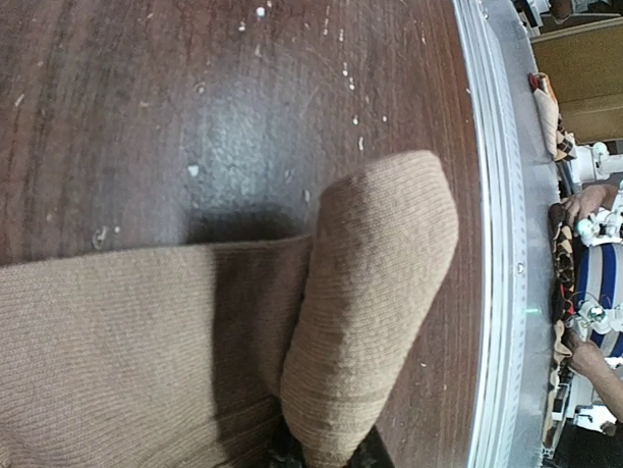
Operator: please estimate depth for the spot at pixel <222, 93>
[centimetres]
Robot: 8.7 cm
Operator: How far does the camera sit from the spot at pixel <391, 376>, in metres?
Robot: 0.071 m
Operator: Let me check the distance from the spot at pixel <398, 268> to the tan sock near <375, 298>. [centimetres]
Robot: 0.7 cm
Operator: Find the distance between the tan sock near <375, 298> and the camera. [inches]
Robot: 2.6 in
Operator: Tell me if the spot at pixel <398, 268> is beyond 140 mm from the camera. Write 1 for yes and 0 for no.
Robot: 0
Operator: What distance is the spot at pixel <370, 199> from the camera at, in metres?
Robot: 0.064 m
